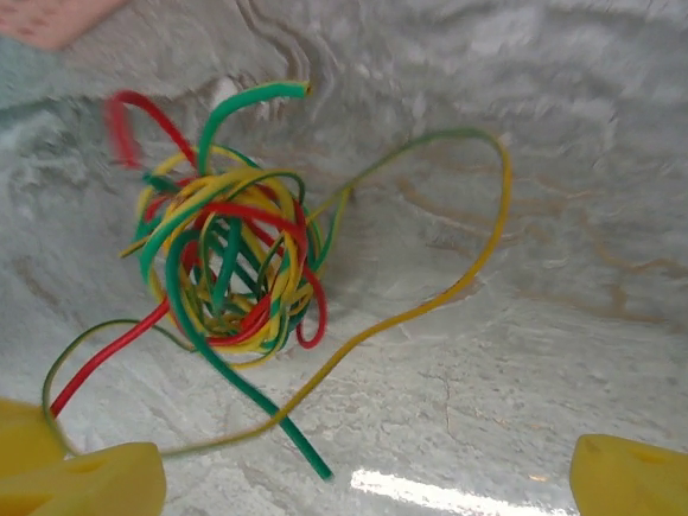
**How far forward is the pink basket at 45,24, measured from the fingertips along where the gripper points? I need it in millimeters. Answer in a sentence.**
Along the tool axis, the pink basket at 45,24 sits beyond the tool tip by 244mm.

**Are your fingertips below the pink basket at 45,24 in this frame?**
Yes.

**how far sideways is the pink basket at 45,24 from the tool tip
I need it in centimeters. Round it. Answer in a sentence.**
The horizontal offset in the image from the tool tip to the pink basket at 45,24 is 19cm to the left.

